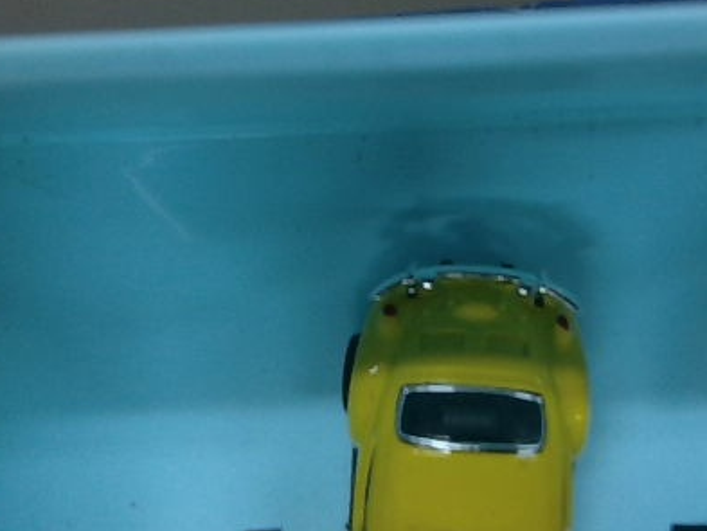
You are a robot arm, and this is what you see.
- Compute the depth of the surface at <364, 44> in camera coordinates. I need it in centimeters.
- I'd say 7.1 centimeters.
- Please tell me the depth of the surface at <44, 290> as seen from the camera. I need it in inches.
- Approximately 7.3 inches.
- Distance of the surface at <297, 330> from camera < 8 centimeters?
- Nope
